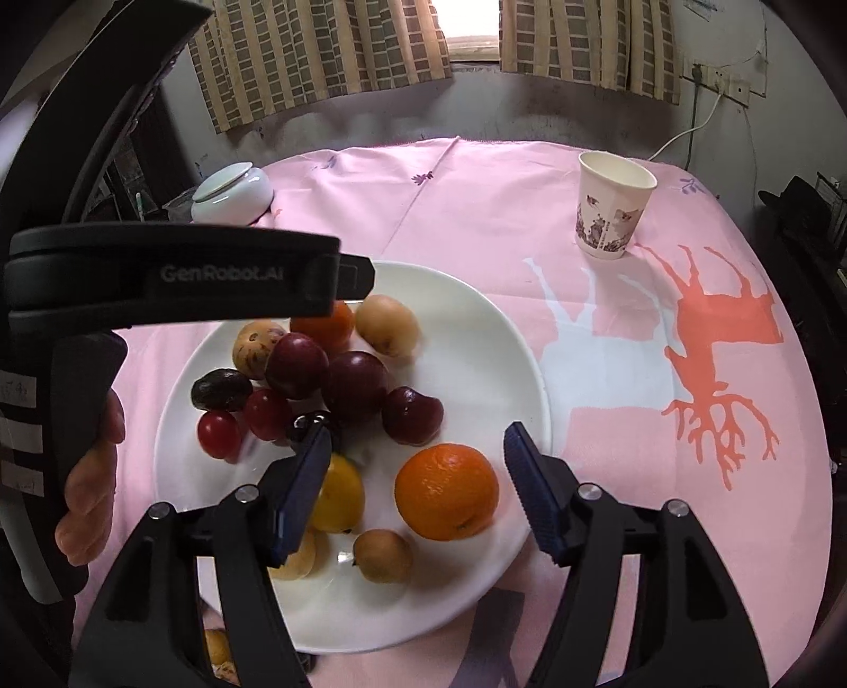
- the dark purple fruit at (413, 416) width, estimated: 0.03 meters
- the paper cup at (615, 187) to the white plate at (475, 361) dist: 0.17 meters
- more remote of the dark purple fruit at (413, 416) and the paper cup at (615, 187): the paper cup
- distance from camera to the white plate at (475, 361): 0.20 meters
